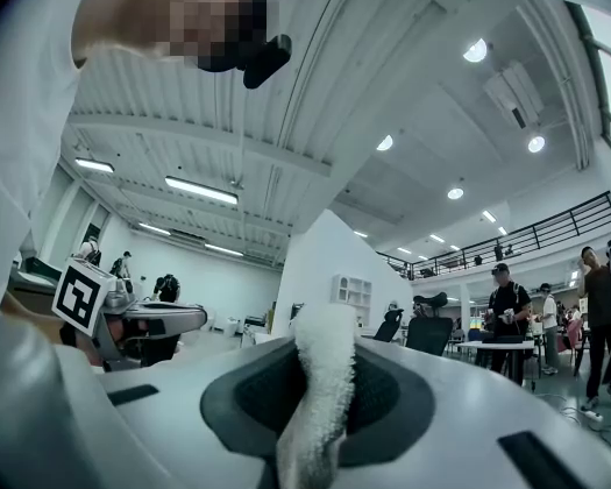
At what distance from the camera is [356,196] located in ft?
22.528

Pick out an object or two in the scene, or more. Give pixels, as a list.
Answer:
- cloth (319,396)

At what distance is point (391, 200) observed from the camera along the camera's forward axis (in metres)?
6.632

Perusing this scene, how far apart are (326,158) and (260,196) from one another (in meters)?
1.447

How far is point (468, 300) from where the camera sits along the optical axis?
13.906 ft

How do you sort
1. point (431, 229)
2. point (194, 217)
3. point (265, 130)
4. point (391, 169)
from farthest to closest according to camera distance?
point (431, 229), point (391, 169), point (194, 217), point (265, 130)

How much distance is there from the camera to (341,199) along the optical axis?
7.265m

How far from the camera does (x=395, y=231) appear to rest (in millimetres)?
8447

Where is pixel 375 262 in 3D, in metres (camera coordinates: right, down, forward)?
(1.970, 0.512, 4.729)

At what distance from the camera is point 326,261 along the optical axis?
13.645ft

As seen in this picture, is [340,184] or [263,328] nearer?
[340,184]

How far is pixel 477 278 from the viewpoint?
13.468ft

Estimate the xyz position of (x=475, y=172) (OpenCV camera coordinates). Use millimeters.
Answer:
(5432, -2374, 4004)

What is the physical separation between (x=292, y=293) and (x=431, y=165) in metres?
5.603

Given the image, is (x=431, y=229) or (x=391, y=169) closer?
(x=391, y=169)

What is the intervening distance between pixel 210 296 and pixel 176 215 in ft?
8.993

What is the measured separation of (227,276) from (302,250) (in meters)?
3.584

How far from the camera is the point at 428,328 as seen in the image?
126.2 cm
